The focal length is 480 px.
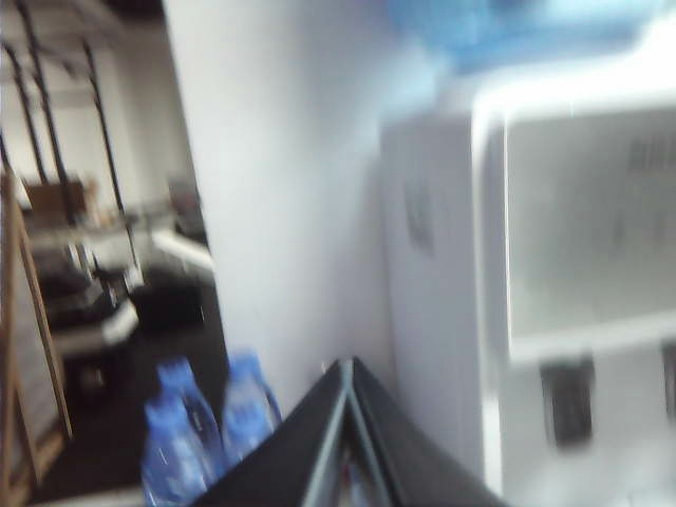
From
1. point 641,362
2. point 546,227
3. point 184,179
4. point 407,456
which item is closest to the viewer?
point 407,456

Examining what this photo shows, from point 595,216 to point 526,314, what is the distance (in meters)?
0.08

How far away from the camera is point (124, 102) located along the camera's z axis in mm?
3931

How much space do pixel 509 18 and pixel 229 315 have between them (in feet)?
1.35

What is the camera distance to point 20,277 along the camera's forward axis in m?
1.84

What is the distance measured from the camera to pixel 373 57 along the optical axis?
525 mm

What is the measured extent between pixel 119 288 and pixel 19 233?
105.0cm

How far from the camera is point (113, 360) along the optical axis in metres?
2.42

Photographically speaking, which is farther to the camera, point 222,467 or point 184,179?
point 184,179

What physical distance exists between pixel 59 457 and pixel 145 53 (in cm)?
328.6

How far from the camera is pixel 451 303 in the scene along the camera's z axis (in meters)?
0.39

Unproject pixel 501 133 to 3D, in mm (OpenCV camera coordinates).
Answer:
(93, -73, 289)

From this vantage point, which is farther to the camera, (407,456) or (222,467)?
(222,467)

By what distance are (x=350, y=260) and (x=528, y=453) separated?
0.896 feet

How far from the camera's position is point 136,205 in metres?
3.80

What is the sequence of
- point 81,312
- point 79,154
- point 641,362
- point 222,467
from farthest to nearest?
1. point 79,154
2. point 81,312
3. point 222,467
4. point 641,362

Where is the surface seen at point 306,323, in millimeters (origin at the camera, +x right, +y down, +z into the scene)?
(-49, 83, 577)

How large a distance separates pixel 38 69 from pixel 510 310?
3794mm

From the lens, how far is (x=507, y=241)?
0.999 feet

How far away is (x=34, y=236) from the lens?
2690 millimetres

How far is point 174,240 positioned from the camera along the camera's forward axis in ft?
12.16

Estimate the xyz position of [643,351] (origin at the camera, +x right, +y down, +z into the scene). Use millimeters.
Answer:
(239, 77, 388)

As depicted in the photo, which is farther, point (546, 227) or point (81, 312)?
point (81, 312)
